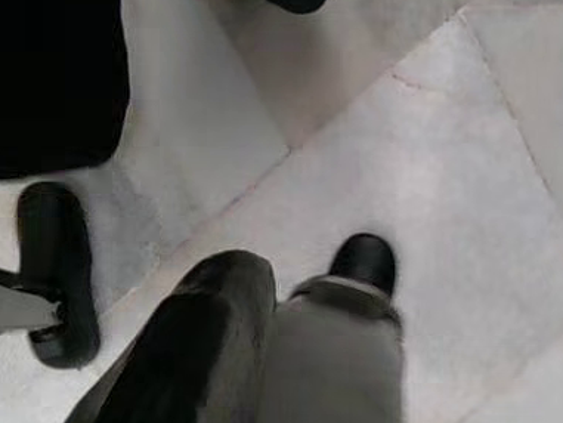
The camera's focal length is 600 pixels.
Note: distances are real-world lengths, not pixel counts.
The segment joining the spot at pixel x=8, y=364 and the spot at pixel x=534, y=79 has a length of 63.7 centimetres.
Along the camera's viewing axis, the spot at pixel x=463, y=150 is 60.6 centimetres out.
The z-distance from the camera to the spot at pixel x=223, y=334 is 7.3 centimetres.
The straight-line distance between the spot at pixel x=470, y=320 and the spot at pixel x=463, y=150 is 17.9 centimetres.
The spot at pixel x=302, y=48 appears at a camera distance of 62.6 centimetres.
